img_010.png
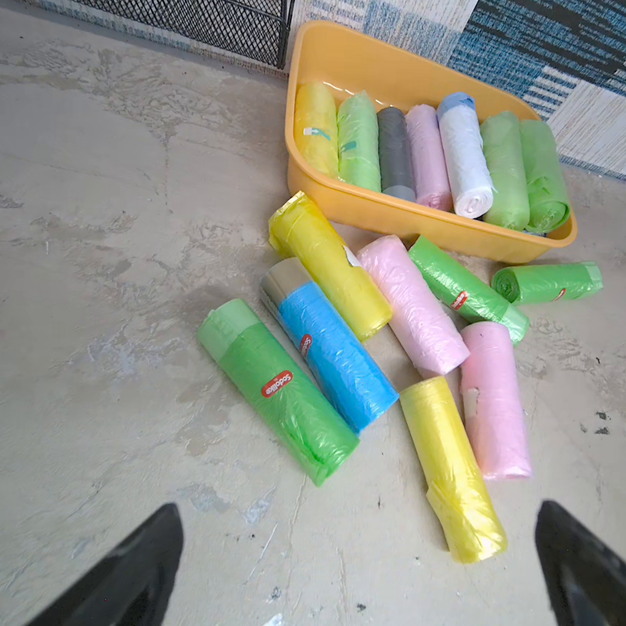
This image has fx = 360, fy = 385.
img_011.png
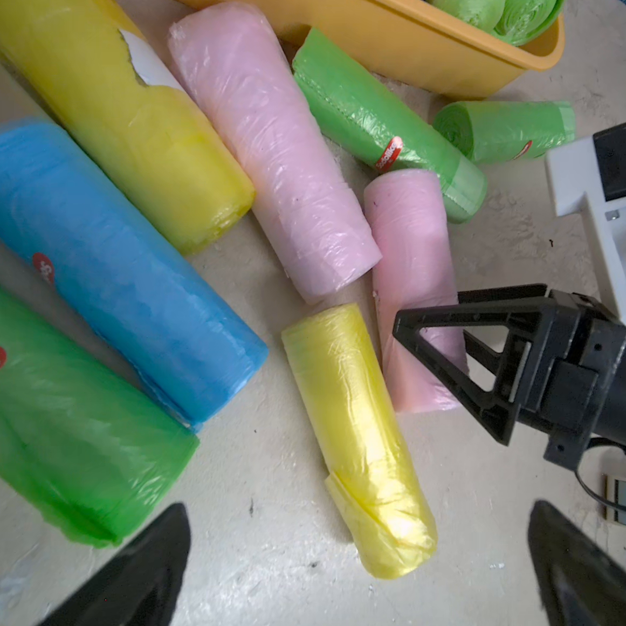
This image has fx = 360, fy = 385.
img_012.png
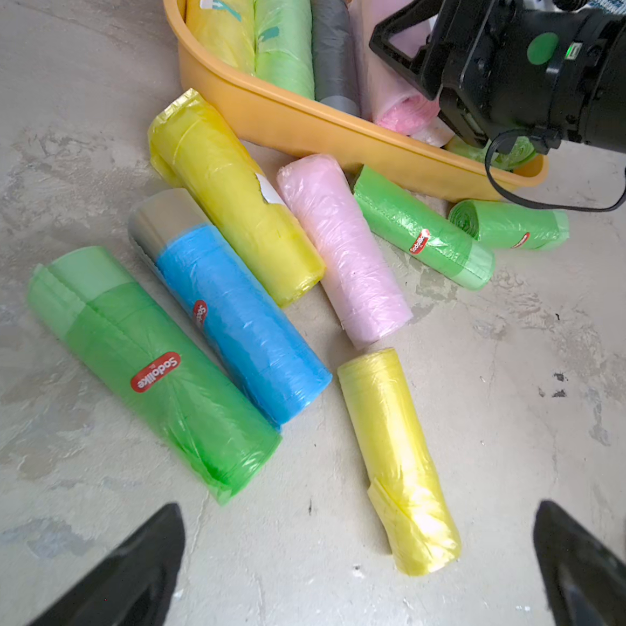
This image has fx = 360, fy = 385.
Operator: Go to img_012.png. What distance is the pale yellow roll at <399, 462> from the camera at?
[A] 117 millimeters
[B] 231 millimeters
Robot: B
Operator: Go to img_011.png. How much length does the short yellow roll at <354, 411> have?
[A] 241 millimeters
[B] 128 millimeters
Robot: B
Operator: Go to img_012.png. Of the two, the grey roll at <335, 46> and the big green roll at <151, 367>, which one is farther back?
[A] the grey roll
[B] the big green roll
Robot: A
